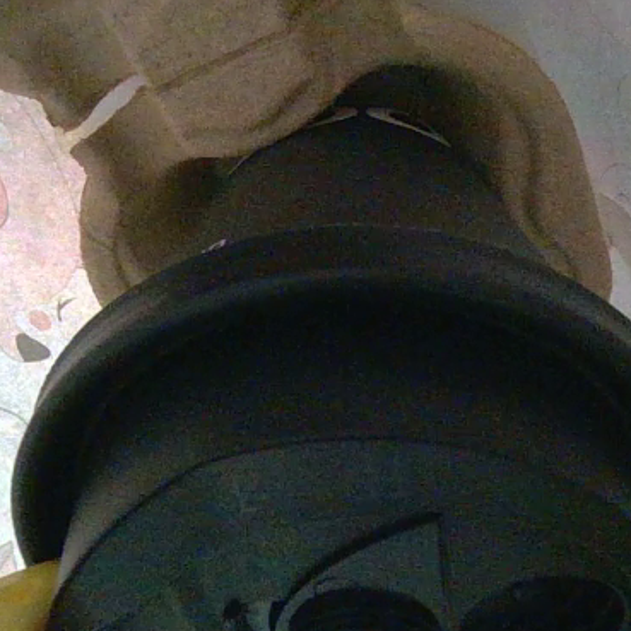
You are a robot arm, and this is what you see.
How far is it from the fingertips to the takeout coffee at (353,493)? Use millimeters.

39 mm.

